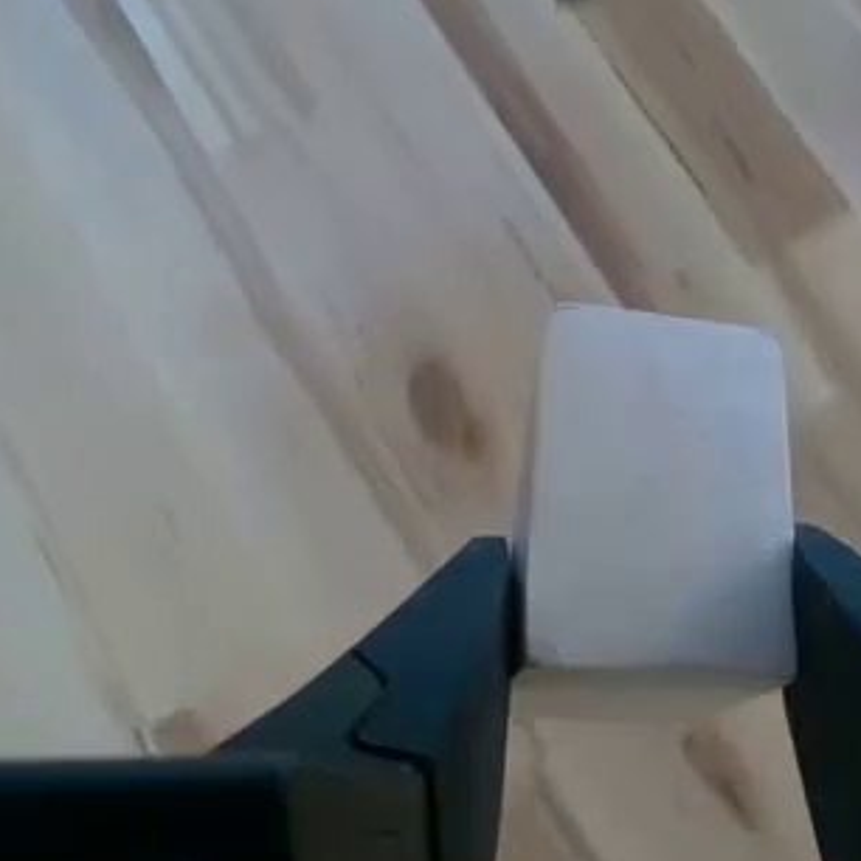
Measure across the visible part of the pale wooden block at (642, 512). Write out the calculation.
True span ≈ 3.2 cm
Opposite edges: (524, 512), (792, 512)
Span in pixels = 792 − 524 = 268 px
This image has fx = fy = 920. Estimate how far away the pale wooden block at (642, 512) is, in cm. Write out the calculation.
Distance = focal length × true span / span in pixels = 920 × 3.2 / 268 = 11.0 cm
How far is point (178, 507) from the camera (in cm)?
25.8
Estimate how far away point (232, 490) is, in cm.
26.1
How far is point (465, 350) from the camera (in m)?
0.280
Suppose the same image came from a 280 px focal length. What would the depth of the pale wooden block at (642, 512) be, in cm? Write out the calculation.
Distance = focal length × true span / span in pixels = 280 × 3.2 / 268 = 3.3 cm
